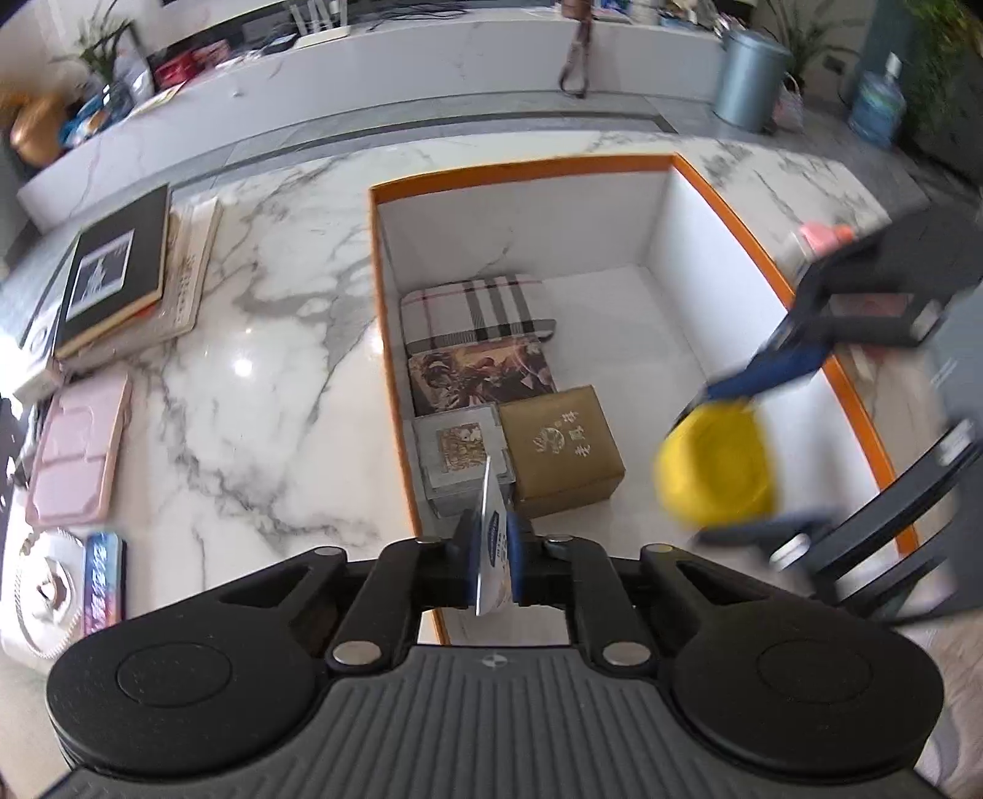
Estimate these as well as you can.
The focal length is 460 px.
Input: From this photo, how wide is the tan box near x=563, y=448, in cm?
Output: Somewhere near 5.6 centimetres.
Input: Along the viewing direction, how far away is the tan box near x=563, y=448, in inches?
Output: Roughly 9.3 inches.
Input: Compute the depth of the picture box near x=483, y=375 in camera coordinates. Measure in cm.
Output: 28.1 centimetres.
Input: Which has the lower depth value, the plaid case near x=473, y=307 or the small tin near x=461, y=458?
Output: The small tin, I think.
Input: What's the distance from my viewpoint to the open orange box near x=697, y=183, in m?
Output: The depth is 0.251 metres.
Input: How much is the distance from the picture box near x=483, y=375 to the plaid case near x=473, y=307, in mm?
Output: Somewhere around 57 millimetres.
